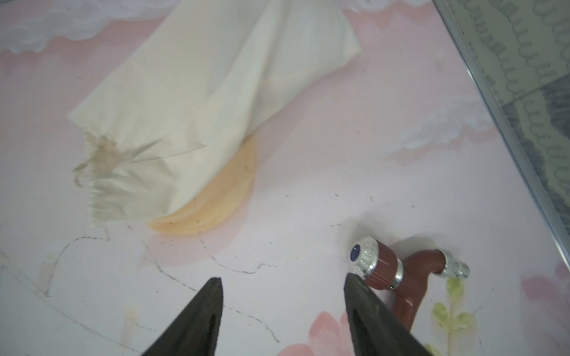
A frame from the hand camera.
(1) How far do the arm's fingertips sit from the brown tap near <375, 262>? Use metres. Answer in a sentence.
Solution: The straight-line distance between the gripper tips and the brown tap near <375, 262> is 0.109 m.
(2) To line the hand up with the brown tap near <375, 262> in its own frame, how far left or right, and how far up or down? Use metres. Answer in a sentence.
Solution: The alignment correction needed for the brown tap near <375, 262> in the end effector's frame is 0.078 m right and 0.051 m down.
